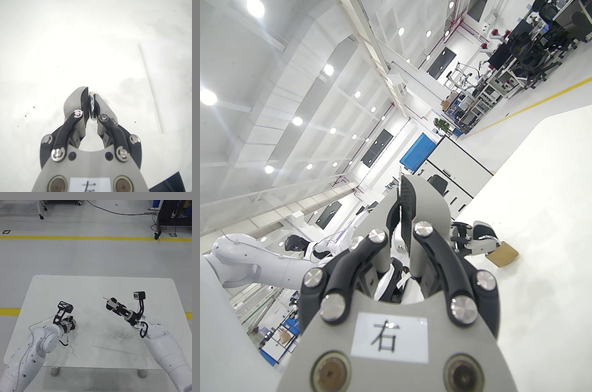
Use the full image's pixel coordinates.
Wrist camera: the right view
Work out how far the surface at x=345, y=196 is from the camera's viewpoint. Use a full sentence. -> Along the camera's viewing axis, the surface at x=345, y=196 is 728.9 cm out.
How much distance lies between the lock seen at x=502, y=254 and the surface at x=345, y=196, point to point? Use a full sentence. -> The real-world distance between the lock seen at x=502, y=254 and the surface at x=345, y=196 is approximately 731.5 cm.
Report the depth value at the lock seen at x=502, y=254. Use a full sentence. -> The lock seen at x=502, y=254 lies at roughly 32.3 cm from the camera.
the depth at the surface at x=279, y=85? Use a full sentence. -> From the viewpoint of this photo, the surface at x=279, y=85 is 299.2 cm away.
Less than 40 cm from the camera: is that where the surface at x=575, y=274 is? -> Yes
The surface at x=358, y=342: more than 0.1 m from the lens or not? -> No
